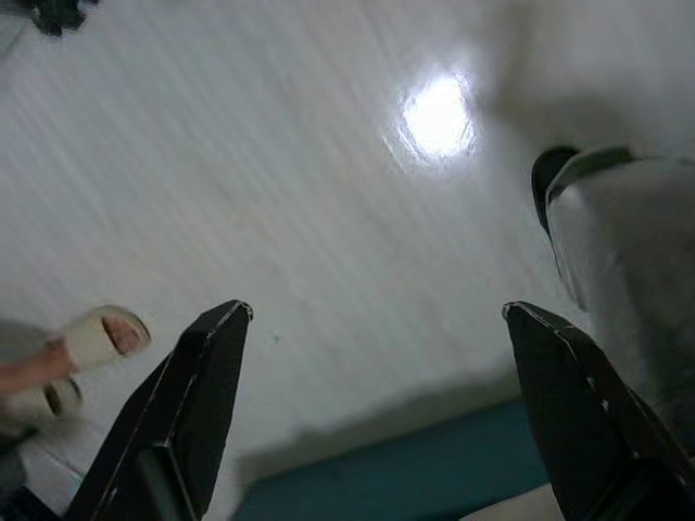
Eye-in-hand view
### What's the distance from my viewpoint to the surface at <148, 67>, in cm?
56.9 cm from the camera.

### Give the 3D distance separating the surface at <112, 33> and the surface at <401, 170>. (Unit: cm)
40.8 cm or so.

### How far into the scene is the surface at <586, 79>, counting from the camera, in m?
Maybe 0.499 m.

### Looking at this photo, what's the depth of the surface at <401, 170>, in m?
Roughly 0.573 m.

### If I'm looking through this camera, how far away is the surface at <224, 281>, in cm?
It's 66.1 cm away.

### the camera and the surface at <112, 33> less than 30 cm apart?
no

